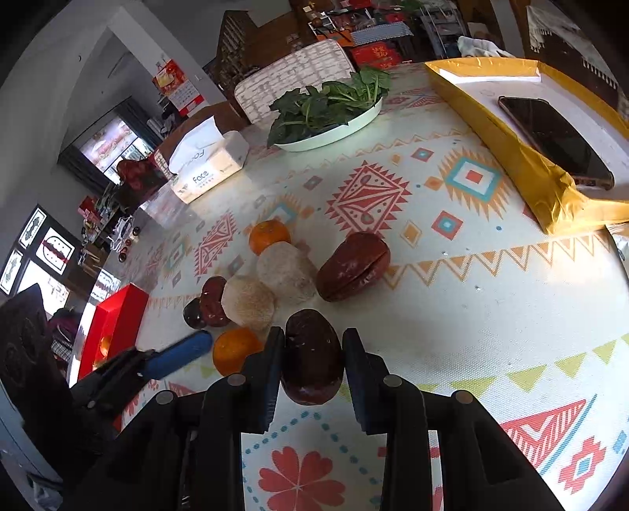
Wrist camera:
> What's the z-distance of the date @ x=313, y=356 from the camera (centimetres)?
Its depth is about 10.3 centimetres.
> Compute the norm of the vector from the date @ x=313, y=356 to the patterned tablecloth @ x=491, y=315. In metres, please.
Looks like 0.094 metres.
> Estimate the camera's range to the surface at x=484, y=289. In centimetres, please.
Maybe 10.6 centimetres.
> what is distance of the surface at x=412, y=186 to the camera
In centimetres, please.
16.9 centimetres.
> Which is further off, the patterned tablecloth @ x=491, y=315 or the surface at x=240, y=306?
The surface at x=240, y=306 is deeper.
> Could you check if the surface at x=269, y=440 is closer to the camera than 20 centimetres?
yes
